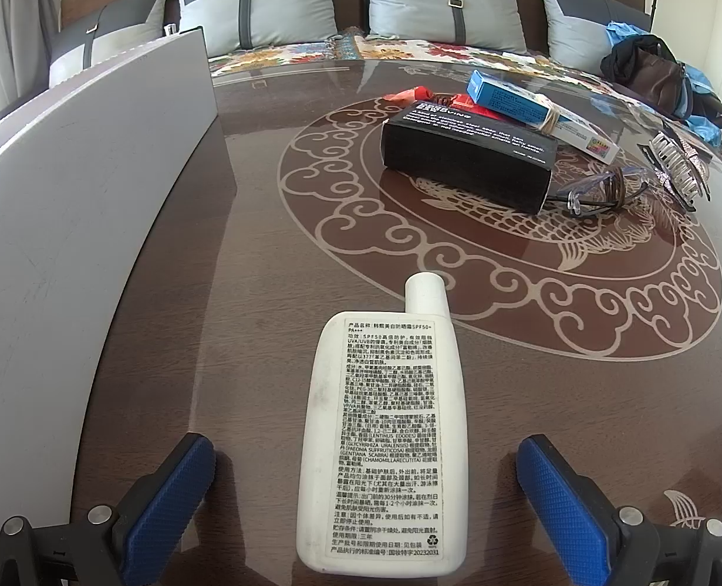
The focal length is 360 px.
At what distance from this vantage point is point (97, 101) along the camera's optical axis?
0.12m

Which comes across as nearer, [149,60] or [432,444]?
[432,444]

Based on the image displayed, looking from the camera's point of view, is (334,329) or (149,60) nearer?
(334,329)

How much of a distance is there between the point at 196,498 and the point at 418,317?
0.306 feet

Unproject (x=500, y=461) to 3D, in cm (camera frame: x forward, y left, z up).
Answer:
(10.7, -4.8, -5.6)

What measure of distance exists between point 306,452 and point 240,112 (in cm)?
33.8

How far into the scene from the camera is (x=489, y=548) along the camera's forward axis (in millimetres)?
87

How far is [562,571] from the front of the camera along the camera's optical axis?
0.08 metres

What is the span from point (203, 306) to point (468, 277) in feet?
0.40

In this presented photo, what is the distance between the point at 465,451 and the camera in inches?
3.74

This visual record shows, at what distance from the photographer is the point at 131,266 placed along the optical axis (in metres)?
0.17

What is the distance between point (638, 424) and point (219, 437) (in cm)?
16.7

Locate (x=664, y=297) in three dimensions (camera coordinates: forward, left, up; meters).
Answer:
(0.157, -0.178, 0.004)

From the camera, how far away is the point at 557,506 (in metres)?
0.07

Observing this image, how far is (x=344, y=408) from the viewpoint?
0.10 metres

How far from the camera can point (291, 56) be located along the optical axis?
0.80 metres

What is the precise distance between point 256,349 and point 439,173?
0.488 ft

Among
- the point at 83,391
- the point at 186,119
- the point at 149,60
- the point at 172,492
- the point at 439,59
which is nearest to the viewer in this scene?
the point at 172,492

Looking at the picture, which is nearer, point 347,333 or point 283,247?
point 347,333

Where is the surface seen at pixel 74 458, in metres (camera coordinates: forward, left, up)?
(0.099, 0.116, -0.062)

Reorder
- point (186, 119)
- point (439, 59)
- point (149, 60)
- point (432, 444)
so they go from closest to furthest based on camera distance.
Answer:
point (432, 444), point (149, 60), point (186, 119), point (439, 59)

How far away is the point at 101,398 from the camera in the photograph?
0.12 metres

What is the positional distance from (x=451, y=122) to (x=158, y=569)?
0.25 meters
